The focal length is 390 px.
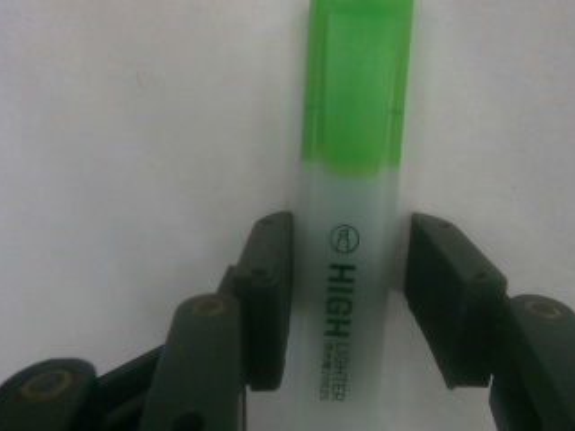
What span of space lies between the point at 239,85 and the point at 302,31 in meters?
0.021

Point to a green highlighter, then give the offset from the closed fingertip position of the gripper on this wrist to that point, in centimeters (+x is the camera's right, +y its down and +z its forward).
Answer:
[358, 180], offset (-0.2, -1.6, -2.8)

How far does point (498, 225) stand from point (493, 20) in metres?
0.053

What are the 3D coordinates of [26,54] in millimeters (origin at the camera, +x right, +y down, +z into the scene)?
(-67, -42, 105)

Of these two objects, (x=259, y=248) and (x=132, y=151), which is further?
(x=132, y=151)

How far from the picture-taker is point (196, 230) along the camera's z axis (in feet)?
0.366

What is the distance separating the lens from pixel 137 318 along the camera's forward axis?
118 millimetres

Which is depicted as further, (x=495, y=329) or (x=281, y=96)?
(x=281, y=96)

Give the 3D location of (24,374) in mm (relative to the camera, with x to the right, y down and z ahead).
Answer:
(-38, 23, 59)

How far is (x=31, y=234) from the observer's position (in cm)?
11.5

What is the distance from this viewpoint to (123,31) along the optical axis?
0.335 ft

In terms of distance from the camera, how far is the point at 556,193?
100mm

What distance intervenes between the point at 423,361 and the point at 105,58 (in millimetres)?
122

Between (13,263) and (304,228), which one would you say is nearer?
(304,228)

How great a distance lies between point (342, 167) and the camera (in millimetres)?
83

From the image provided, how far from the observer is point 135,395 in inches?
2.58

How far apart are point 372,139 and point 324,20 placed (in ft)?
0.085

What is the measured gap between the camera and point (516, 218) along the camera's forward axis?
0.103m
